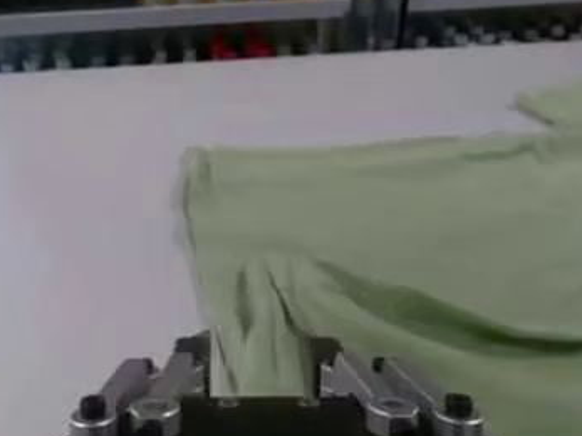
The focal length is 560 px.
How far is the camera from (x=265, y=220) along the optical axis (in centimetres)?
39.7

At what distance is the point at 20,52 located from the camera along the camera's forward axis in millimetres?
1222

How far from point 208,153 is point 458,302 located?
0.782 feet

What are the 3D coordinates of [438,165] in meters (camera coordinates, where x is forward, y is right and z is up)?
(0.468, 0.118, 0.043)

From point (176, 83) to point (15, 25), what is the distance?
654 mm

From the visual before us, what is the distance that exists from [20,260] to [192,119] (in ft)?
0.748

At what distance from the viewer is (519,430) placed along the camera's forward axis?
26.5cm

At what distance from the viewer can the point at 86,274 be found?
13.46 inches

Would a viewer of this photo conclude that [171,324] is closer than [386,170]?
Yes

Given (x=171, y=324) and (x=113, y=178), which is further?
(x=113, y=178)

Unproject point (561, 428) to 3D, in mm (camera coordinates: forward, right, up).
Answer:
(266, 121, -95)

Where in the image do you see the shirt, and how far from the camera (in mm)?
(492, 249), 380 mm

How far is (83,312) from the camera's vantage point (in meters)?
0.315

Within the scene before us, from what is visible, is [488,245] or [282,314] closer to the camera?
[282,314]

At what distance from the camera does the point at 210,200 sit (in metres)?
0.412

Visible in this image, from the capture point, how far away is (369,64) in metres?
0.648

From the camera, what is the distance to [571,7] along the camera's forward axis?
1473mm
